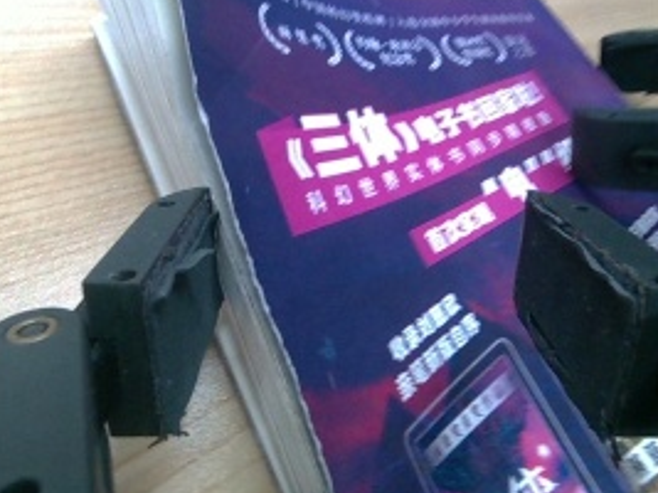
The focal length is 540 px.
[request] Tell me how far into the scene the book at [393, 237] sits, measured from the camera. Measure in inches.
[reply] 5.0
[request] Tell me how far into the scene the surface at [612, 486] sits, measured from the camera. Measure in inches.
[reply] 4.7
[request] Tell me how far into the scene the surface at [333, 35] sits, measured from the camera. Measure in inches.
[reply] 5.9
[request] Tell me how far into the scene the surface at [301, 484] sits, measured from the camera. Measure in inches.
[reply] 4.1
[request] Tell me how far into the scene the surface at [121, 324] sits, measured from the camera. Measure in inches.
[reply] 2.8
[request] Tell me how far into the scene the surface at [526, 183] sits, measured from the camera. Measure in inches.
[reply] 6.2
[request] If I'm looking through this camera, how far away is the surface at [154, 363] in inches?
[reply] 2.8
